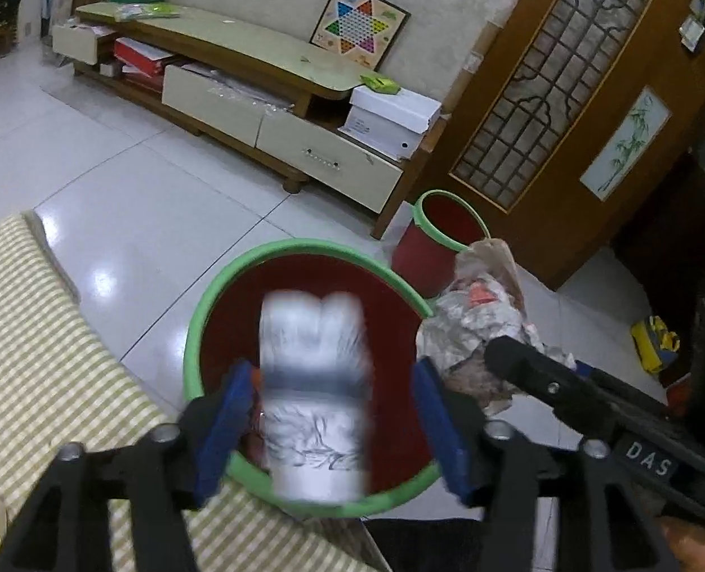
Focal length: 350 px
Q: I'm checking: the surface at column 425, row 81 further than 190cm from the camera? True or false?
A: False
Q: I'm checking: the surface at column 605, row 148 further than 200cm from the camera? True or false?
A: False
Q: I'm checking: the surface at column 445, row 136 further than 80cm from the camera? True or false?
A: True
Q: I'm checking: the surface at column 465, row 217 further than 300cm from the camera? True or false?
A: False
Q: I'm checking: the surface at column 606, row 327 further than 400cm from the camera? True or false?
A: False
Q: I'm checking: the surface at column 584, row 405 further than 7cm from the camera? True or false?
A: True
